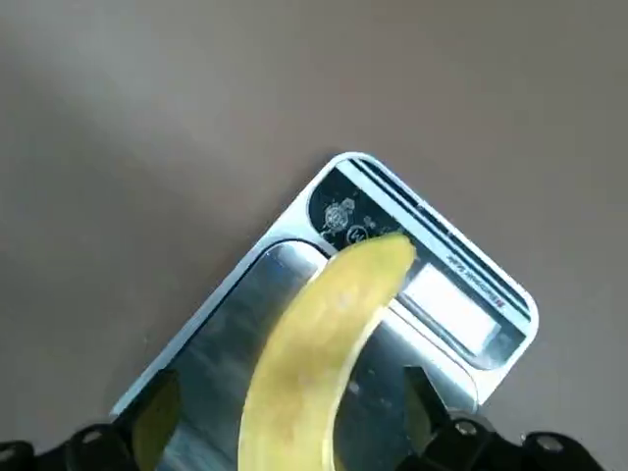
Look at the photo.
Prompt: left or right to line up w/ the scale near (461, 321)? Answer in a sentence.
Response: For alignment with the scale near (461, 321), the direction of travel is right.

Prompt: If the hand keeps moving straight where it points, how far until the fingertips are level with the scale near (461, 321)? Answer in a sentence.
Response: Projected onto the approach axis, the distance from the fingertips to the scale near (461, 321) comes to 4.6 centimetres.

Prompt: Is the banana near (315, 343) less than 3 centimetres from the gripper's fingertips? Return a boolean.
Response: true

